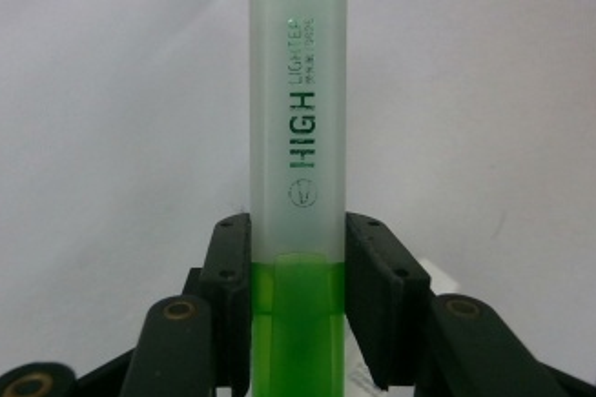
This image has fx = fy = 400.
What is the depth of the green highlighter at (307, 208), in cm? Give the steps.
Actual size ~ 1.9 cm
Edge pixels: (252, 208), (343, 208)
Size in pixels = 343 - 252 = 91 px
Distance from the camera = focal length * actual size / size in pixels = 400 * 1.9 / 91 = 8.4 cm
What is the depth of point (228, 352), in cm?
7.4
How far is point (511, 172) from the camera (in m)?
0.176
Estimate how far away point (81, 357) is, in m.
0.153
